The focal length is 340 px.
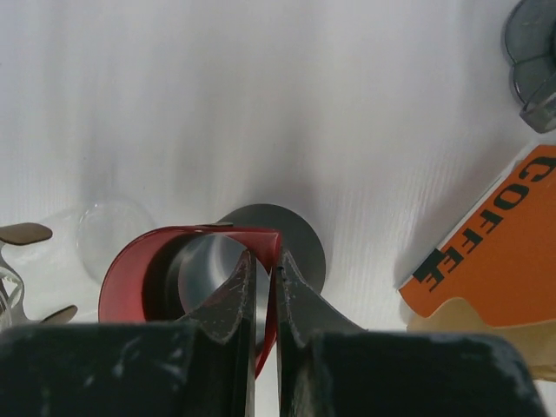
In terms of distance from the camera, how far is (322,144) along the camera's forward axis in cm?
23.8

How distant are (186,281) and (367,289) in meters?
0.134

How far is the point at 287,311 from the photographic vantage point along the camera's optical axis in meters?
0.083

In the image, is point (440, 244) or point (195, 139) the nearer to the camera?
point (440, 244)

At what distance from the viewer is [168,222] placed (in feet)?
0.899

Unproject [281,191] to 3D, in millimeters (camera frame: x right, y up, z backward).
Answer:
(2, 14, -249)

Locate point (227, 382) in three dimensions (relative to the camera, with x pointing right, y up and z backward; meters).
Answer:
(-0.007, -0.023, -0.045)

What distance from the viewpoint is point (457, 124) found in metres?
0.216

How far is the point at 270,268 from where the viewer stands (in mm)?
124

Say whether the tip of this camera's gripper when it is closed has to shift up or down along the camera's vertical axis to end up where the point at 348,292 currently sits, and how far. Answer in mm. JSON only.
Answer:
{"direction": "down", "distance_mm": 39}

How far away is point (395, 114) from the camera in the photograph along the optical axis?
0.224 meters

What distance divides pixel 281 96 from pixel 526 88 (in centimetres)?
15.0

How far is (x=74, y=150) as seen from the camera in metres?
0.284

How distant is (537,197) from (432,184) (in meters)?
0.062

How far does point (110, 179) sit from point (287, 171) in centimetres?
15.0

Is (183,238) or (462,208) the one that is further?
(462,208)

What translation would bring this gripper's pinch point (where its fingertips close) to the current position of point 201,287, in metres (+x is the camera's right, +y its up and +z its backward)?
(-0.037, -0.020, -0.032)

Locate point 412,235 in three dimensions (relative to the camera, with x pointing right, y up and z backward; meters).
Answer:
(0.092, -0.017, -0.233)

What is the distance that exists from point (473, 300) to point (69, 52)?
0.333 meters

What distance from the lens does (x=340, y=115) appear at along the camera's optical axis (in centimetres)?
23.2

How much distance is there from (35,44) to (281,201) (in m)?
0.244

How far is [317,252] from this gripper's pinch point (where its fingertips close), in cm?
10.3

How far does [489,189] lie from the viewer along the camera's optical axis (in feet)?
0.711

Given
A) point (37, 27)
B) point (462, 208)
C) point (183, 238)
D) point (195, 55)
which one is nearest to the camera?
point (183, 238)

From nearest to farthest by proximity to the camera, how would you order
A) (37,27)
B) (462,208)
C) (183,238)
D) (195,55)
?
(183,238), (462,208), (195,55), (37,27)

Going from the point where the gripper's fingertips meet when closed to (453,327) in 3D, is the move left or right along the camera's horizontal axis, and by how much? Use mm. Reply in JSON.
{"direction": "right", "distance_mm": 92}

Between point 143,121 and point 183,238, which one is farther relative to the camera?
point 143,121
